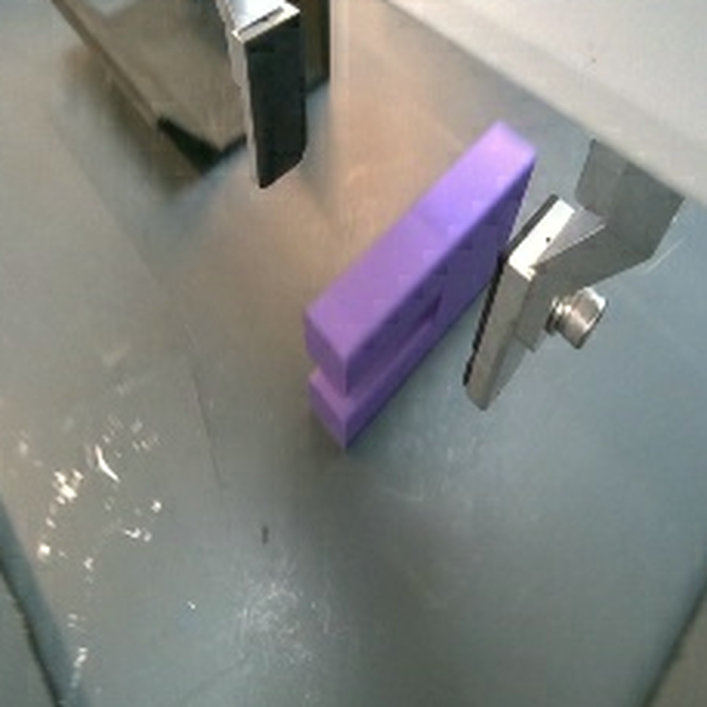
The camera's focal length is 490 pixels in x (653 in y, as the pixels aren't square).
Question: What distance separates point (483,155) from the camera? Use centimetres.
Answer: around 18 centimetres

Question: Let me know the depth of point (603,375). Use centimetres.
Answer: around 21 centimetres

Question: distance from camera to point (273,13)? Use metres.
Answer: around 0.15 metres

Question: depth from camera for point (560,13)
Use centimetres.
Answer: around 6 centimetres

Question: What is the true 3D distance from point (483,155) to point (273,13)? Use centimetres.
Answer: around 9 centimetres

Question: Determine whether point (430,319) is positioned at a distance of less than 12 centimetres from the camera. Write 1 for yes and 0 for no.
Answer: 0

